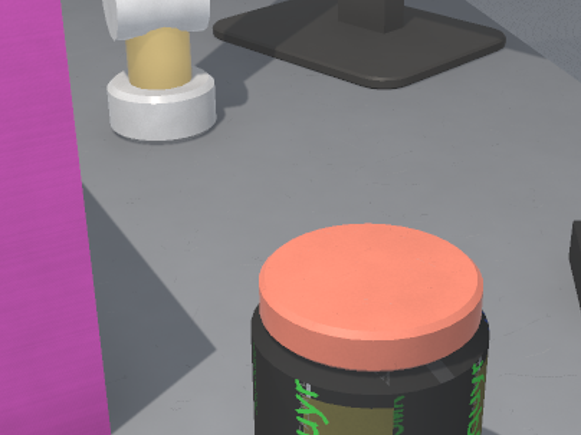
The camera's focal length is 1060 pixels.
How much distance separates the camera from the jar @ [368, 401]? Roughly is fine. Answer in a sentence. It's roughly 33 cm from the lens.
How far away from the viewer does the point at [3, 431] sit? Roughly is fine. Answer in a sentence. It's about 43 cm away.
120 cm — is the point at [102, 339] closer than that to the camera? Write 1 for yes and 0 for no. 1
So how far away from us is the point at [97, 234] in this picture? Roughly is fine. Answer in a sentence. That's 61 cm.
